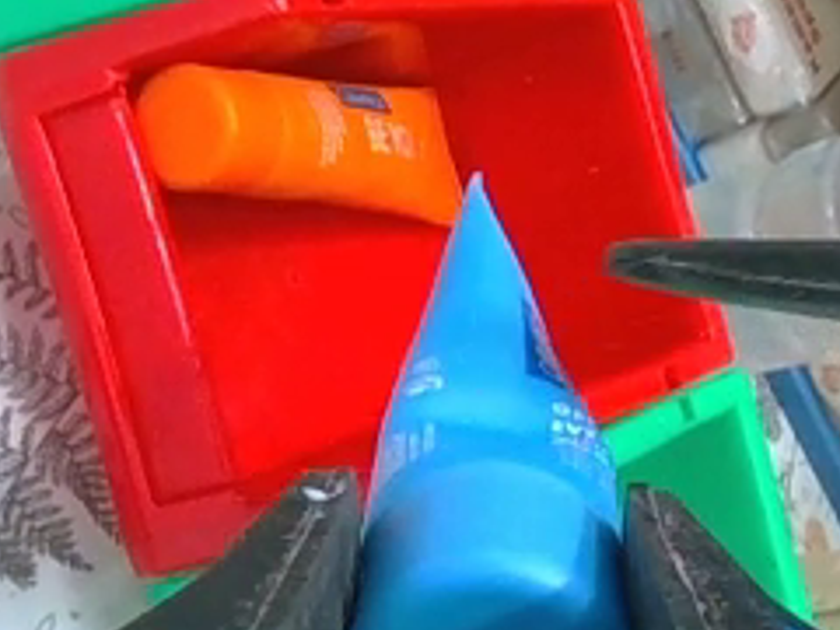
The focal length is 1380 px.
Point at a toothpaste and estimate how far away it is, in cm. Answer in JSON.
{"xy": [481, 558], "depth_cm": 12.7}
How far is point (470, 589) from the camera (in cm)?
12.6
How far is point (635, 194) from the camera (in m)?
0.40
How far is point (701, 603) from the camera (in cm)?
10.7
